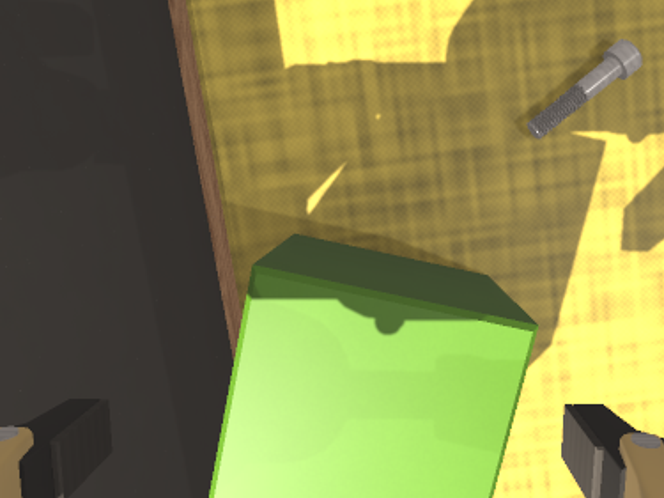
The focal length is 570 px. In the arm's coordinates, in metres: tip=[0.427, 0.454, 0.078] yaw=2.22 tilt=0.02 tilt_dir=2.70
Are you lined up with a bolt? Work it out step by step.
Bolt: at (588, 87)
Going straight down, the gripper lands at: (350, 347)
Gap right in the image: about 0.065 m
Gap up in the image: about 0.075 m
Image right, in the arm's axes = (cos(yaw), sin(yaw)) = (cos(2.22), sin(2.22)) = (-0.605, 0.797)
Image up, in the arm's axes = (-sin(yaw), cos(yaw)) = (-0.797, -0.605)
Move = gap right * image right + gap up * image up = 0.065 * (-0.605, 0.797) + 0.075 * (-0.797, -0.605) = (-0.099, 0.006) m
Target = tip + move = (0.427, 0.454) + (-0.099, 0.006) = (0.328, 0.460) m
Length of the move = sqrt((-0.099)^2 + 0.006^2) = 0.099 m
Lined up (within 0.02 m)? 0.099 >= 0.02, so no
